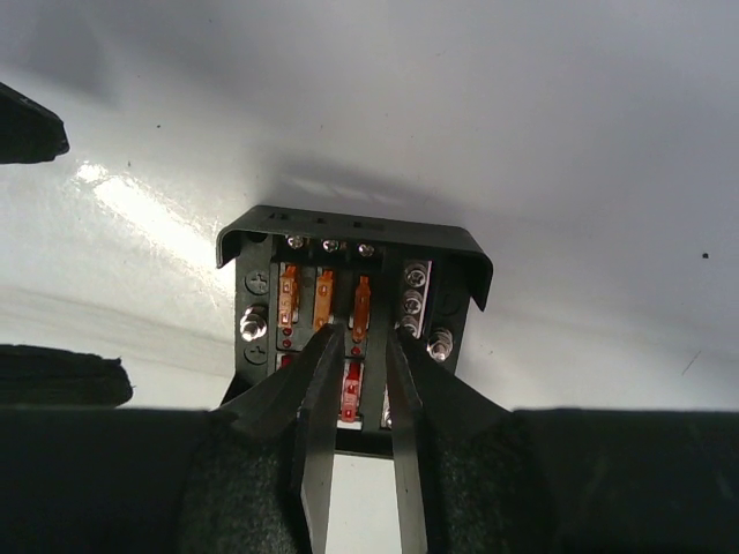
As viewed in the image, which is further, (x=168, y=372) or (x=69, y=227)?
(x=168, y=372)

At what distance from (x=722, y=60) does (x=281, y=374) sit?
0.174 m

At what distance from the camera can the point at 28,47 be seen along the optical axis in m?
0.154

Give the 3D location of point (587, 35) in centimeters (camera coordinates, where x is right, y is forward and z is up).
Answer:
(7.1, 14.8, 8.1)

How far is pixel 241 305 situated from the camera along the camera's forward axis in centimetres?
16.2

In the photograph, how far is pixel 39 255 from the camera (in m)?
0.181

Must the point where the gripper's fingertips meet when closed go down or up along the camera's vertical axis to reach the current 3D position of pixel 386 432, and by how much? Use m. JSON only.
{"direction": "down", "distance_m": 0.040}

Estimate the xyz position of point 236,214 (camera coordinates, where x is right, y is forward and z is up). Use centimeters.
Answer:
(-5.2, 17.3, 2.5)

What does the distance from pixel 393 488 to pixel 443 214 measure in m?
0.137

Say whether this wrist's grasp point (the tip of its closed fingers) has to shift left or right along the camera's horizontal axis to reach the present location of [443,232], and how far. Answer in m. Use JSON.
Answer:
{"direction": "right", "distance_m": 0.030}

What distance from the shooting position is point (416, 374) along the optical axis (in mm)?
97

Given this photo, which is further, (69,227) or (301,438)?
(69,227)

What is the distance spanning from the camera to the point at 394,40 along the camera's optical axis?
0.150 metres

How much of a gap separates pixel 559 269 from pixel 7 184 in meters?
0.215

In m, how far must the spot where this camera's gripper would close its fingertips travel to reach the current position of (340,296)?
0.015

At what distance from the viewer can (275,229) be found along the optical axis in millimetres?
141

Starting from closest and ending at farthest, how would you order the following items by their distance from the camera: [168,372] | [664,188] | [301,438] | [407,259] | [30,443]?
[30,443] < [301,438] < [407,259] < [664,188] < [168,372]

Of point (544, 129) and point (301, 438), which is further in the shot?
point (544, 129)

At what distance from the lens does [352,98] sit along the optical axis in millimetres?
157

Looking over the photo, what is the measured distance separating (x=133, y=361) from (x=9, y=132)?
104mm

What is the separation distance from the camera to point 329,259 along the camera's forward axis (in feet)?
0.498

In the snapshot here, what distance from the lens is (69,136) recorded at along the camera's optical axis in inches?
6.44

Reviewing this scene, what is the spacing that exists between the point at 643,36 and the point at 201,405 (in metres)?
0.223

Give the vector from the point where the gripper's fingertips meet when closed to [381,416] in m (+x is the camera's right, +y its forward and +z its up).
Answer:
(0.009, 0.022, -0.033)

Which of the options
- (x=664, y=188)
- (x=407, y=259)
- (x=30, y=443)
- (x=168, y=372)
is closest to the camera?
(x=30, y=443)

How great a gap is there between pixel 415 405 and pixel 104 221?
15.3 centimetres

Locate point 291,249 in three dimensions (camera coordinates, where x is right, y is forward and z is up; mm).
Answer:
(-27, 153, 10)
